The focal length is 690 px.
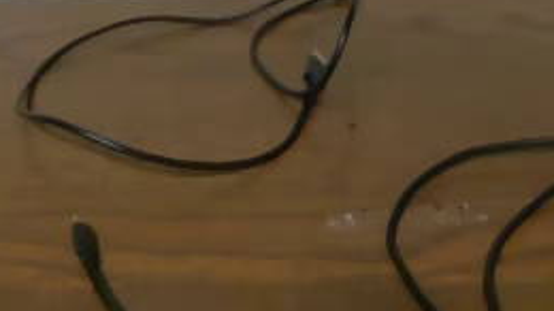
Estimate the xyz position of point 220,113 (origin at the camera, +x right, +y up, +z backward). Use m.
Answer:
(-0.036, 0.027, -0.447)

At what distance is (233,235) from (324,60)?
0.184 meters

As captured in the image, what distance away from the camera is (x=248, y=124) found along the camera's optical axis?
1.434 feet

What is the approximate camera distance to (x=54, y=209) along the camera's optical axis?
0.379m

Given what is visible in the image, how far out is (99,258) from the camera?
34.6 centimetres

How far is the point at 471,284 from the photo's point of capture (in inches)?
12.77

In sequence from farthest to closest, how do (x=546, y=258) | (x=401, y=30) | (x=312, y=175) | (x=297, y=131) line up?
1. (x=401, y=30)
2. (x=297, y=131)
3. (x=312, y=175)
4. (x=546, y=258)

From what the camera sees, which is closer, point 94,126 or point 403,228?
point 403,228

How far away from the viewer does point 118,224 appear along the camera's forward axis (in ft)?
1.204

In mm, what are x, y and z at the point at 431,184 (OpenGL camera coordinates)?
(85, -15, -381)

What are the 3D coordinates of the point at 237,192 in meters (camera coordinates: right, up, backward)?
(-0.022, -0.020, -0.383)

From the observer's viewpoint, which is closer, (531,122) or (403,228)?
(403,228)

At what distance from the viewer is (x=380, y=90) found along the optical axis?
0.461 m

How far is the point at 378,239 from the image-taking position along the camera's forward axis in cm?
35.0

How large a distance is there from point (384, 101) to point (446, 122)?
44 mm

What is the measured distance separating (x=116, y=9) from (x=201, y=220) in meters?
0.284

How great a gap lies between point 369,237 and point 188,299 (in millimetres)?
94

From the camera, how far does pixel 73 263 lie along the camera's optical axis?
346mm

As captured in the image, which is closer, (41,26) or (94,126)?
(94,126)

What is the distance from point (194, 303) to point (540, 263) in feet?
0.535

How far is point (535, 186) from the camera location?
1.233 ft

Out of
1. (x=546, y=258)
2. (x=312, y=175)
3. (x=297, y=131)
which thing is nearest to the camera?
(x=546, y=258)
